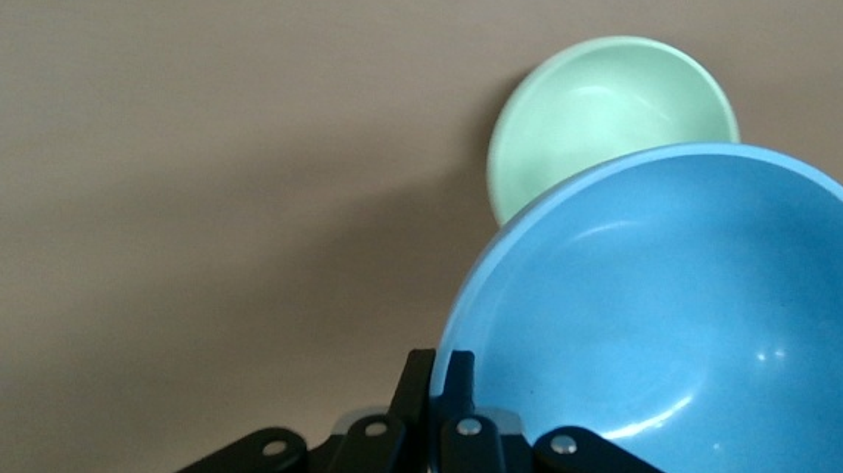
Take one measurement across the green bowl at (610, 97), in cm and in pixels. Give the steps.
Real size ≈ 12.3 cm
Edge pixels: (489, 151), (709, 74)
Size in the image = sqrt((709 - 489)^2 + (151 - 74)^2) = 233 px
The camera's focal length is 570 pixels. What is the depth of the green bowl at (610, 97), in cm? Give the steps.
Depth = focal length * real size / size in the image = 570 * 12.3 / 233 = 30.1 cm
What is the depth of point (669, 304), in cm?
17.7
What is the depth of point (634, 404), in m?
0.181
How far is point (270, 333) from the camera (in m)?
0.347
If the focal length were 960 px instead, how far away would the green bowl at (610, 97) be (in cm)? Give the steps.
Depth = focal length * real size / size in the image = 960 * 12.3 / 233 = 50.7 cm
